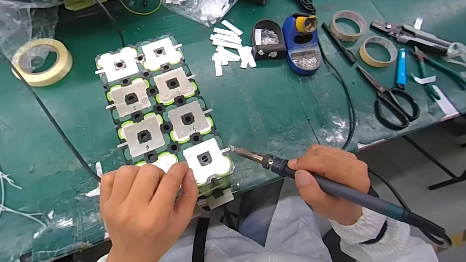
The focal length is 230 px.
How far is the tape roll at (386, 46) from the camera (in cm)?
57.8
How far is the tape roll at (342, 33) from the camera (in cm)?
59.8
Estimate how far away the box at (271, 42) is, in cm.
56.8
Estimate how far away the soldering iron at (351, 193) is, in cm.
26.5
